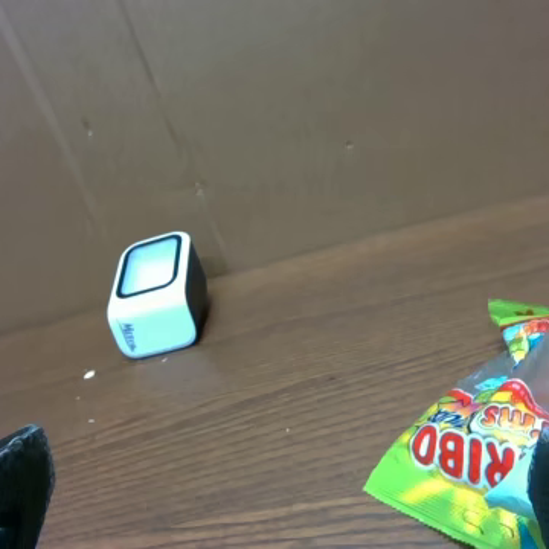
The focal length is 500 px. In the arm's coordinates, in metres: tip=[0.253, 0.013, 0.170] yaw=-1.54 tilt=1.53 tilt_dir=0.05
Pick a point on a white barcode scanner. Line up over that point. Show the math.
White barcode scanner: at (159, 298)
Going straight down, the gripper lands: below the image
Offset right in the image ~ -0.183 m
Offset up in the image ~ 0.369 m
Image right, in the arm's axes = (cos(yaw), sin(yaw)) = (cos(-1.54), sin(-1.54)) = (0.031, -1.000)
Image up, in the arm's axes = (-sin(yaw), cos(yaw)) = (1.000, 0.031)
Move = offset right * image right + offset up * image up = -0.183 * (0.031, -1.000) + 0.369 * (1.000, 0.031) = (0.363, 0.194) m
Goal = tip + move = (0.253, 0.013) + (0.363, 0.194) = (0.616, 0.207) m
Length of the move = sqrt(0.363**2 + 0.194**2) = 0.412 m
Lined up to begin with (within 0.02 m)? 0.412 >= 0.02, so no
